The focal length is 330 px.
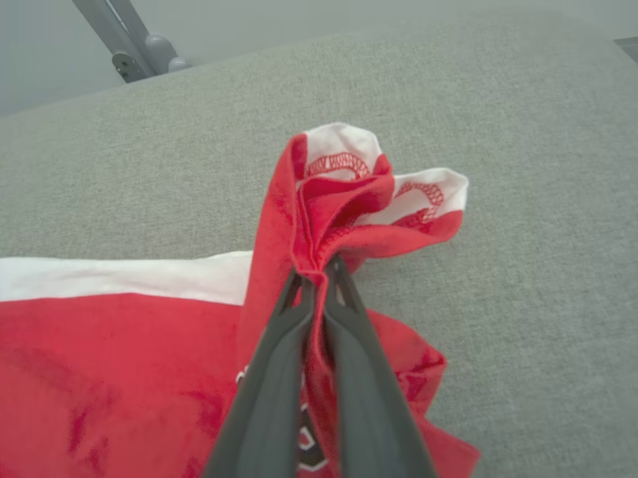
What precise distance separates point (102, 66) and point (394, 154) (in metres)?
0.461

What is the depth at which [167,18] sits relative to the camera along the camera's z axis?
0.374 meters

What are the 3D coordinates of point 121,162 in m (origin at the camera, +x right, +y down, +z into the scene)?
(-0.131, -0.051, 0.210)

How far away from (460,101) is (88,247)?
245 millimetres

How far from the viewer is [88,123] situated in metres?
0.232

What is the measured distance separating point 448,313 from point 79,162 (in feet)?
0.816

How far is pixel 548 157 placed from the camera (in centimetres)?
18.9

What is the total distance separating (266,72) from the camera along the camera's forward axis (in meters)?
0.235

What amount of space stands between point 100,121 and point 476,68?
0.269 m

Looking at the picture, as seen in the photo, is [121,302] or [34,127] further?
[34,127]

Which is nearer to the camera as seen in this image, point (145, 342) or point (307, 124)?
point (145, 342)

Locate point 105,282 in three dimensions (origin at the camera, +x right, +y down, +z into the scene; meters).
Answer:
(-0.105, 0.022, 0.156)

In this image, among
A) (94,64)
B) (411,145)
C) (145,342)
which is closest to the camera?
(145,342)

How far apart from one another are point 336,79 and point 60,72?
1.488 feet

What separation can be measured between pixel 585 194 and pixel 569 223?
0.021 m

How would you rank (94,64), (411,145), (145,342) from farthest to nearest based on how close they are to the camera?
(94,64)
(411,145)
(145,342)

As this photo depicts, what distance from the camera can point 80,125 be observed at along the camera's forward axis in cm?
23.2

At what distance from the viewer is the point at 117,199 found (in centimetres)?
19.7

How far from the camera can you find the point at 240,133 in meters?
0.211

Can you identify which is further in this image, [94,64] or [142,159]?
[94,64]

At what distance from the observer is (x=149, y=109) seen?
23.0cm

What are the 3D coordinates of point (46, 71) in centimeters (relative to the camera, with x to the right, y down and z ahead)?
(-38.8, -24.0, 43.5)

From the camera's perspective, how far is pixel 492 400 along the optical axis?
0.467 ft
